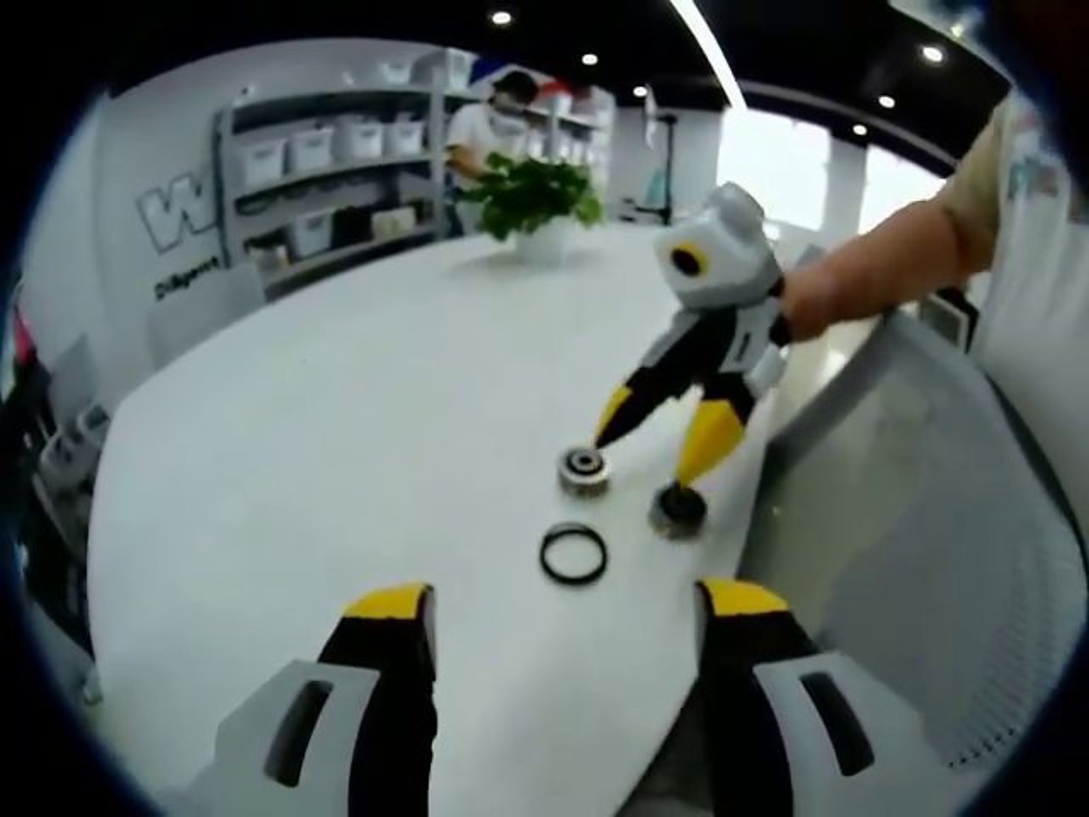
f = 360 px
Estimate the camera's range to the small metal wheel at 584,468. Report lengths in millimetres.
270 mm or so.
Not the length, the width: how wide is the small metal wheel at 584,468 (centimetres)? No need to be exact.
Around 4 cm, I'd say.
